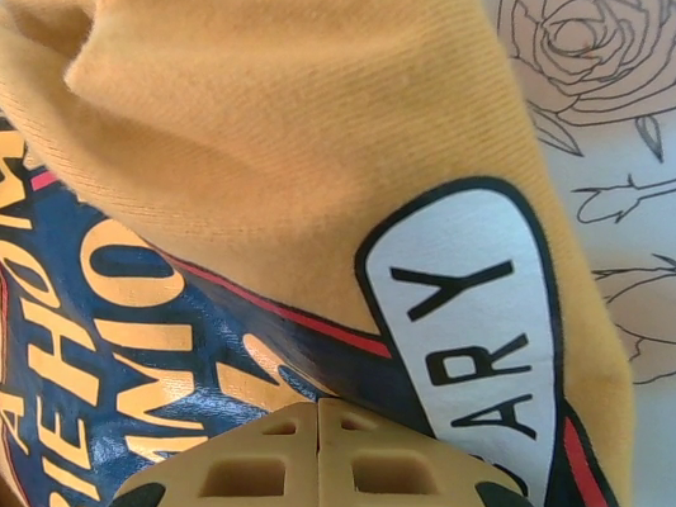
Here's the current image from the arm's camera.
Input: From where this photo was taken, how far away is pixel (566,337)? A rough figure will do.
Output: 7 cm
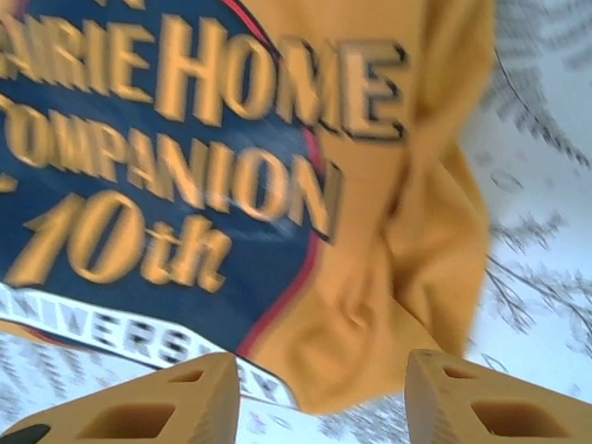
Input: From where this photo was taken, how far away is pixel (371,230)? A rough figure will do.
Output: 14 cm
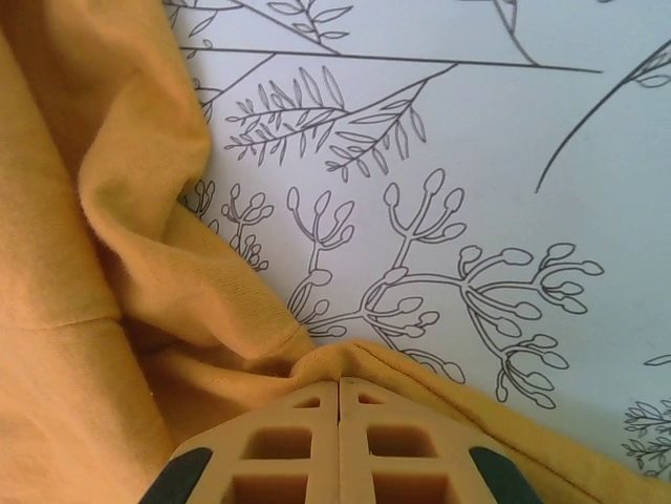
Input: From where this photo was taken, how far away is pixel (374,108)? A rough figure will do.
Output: 9 cm
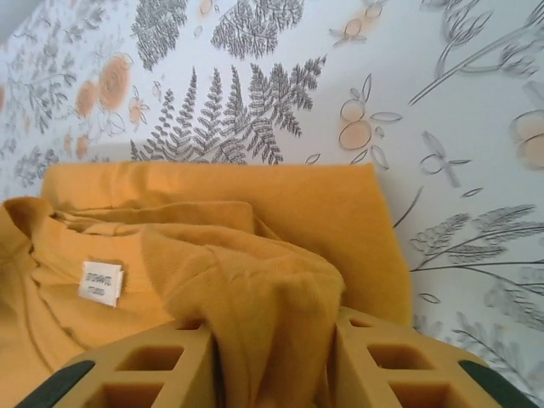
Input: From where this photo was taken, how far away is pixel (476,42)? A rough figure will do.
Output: 11 cm
